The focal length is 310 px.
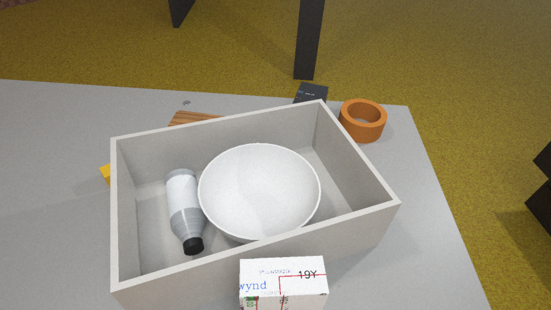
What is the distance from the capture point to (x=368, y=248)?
0.52m

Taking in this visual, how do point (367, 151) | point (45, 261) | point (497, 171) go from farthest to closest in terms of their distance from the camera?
point (497, 171), point (367, 151), point (45, 261)

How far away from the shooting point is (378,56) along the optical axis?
2319 millimetres

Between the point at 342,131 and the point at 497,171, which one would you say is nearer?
the point at 342,131

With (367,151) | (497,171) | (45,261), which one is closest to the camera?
(45,261)

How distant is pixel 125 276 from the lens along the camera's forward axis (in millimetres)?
380

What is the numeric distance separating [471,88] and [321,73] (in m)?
1.00

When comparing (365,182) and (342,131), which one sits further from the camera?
(342,131)

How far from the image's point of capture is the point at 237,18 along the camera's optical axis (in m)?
2.68

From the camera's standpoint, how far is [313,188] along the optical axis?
52.9cm

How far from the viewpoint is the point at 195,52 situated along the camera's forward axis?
224.0 cm

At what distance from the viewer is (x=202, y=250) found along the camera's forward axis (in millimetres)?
479

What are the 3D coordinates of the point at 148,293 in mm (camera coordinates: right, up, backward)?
(-149, -162, -368)

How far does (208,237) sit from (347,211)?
0.819ft

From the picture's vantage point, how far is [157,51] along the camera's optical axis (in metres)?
2.23

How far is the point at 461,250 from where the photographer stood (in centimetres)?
52.7

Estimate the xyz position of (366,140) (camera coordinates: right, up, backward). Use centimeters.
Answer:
(20.3, 3.2, -69.6)

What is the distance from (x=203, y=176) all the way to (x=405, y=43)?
2.46 meters

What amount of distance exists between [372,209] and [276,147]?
21.3 centimetres

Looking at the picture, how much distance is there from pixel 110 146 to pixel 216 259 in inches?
10.35

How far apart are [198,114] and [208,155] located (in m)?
0.19

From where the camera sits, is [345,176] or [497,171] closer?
[345,176]

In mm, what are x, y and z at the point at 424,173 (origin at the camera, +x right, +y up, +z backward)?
(308, -38, -648)
